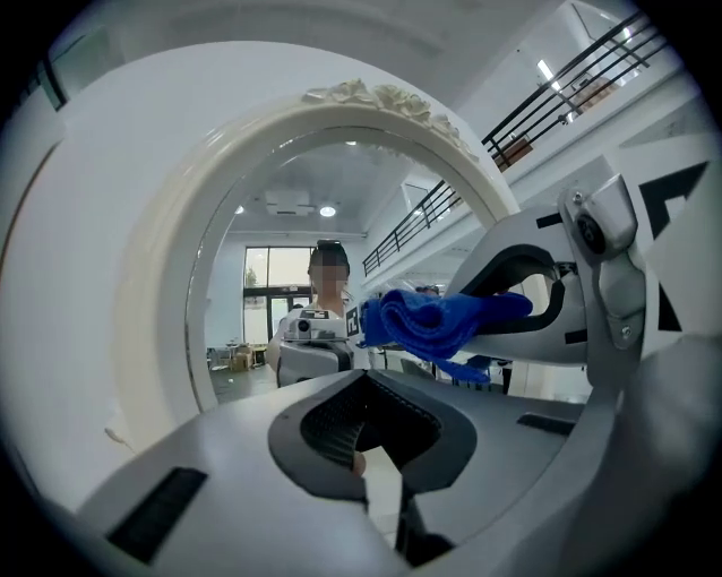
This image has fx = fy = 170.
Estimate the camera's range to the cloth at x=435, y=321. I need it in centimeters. About 9.3 cm from the camera.
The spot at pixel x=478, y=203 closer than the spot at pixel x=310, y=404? no
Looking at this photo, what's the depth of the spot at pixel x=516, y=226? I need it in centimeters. 8.1 cm or so.
